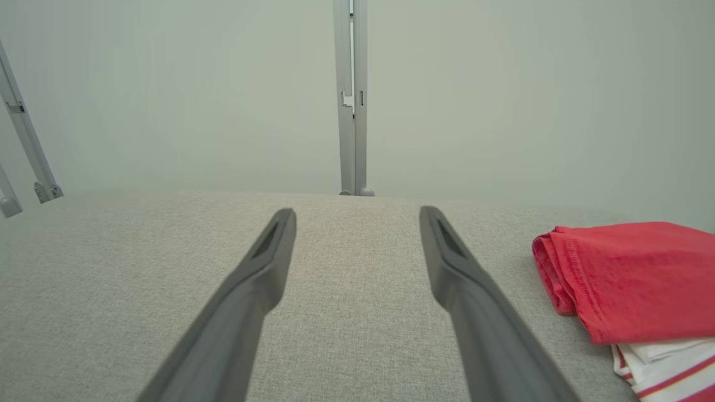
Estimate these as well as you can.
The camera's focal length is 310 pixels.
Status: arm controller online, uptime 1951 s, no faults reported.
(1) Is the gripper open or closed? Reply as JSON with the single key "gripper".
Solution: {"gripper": "open"}
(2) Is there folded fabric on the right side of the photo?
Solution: Yes, there is folded fabric on the right side.
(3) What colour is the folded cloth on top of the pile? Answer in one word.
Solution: Red
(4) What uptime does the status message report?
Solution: The reported uptime is 1951 s.
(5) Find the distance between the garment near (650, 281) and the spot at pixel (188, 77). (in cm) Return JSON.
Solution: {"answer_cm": 96}
